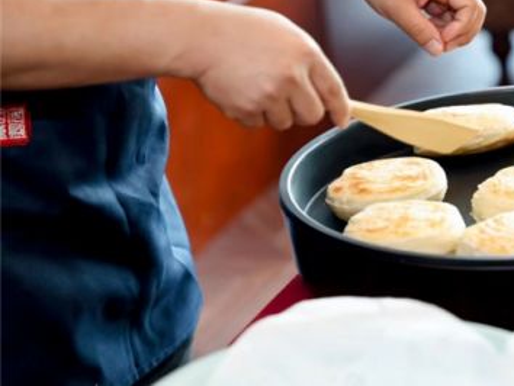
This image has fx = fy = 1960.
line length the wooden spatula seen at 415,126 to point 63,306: 28cm
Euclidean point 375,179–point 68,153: 22cm
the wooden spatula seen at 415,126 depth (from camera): 137cm
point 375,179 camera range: 141cm
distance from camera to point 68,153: 139cm
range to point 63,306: 140cm
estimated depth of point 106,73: 120cm
